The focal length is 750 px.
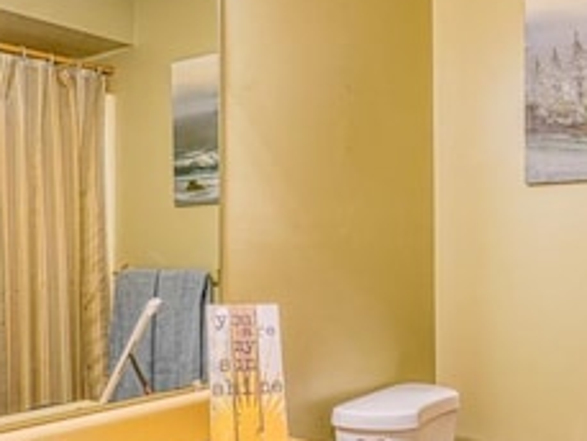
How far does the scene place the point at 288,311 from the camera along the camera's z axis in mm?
1746

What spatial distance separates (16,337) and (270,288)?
0.61m

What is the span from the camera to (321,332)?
1839mm

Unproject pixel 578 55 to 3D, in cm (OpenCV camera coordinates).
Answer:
(78, -45, 205)

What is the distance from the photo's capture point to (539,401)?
6.92 ft

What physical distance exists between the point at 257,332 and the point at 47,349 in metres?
0.38

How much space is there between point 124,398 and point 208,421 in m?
0.19

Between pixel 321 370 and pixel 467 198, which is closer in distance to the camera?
pixel 321 370

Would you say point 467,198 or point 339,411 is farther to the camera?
point 467,198

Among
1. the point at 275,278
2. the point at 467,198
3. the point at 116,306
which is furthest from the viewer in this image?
the point at 467,198

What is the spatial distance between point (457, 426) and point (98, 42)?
61.0 inches

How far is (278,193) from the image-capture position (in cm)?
174

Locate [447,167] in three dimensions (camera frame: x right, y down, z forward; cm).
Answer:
(48, -16, 231)

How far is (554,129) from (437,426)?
2.91 ft

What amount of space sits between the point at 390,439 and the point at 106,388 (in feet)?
2.43

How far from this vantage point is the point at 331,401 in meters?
1.86

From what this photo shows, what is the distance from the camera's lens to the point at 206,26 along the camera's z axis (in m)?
1.57

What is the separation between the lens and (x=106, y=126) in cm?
140

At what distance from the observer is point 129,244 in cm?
142

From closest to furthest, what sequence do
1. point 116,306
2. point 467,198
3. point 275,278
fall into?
point 116,306 < point 275,278 < point 467,198

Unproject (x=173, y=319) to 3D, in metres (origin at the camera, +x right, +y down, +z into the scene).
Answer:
(-0.24, 0.20, 1.49)

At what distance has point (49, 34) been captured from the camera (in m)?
1.33
